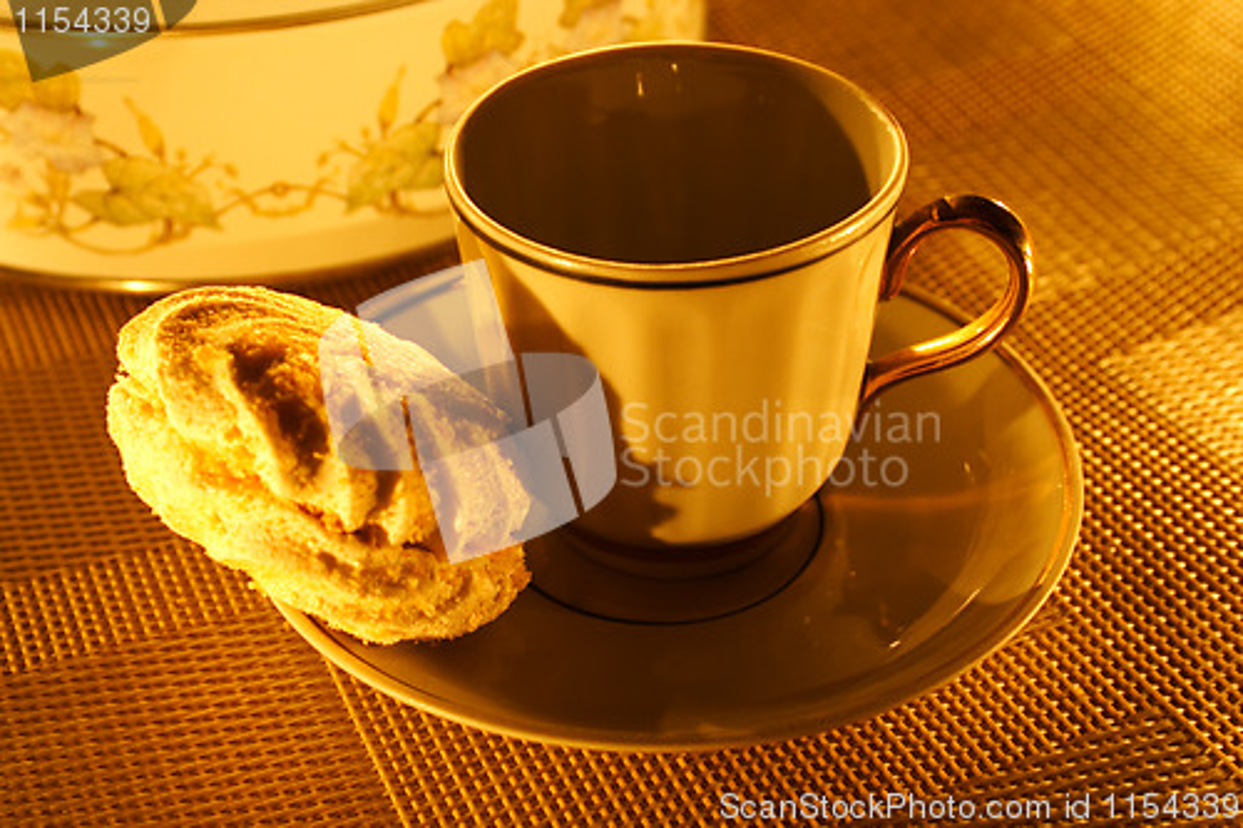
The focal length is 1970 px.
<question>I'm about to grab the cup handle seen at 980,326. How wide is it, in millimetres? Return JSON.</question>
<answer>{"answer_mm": 25}</answer>
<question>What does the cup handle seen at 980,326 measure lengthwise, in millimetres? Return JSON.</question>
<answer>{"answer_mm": 43}</answer>
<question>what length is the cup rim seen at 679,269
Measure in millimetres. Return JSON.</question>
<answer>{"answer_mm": 72}</answer>
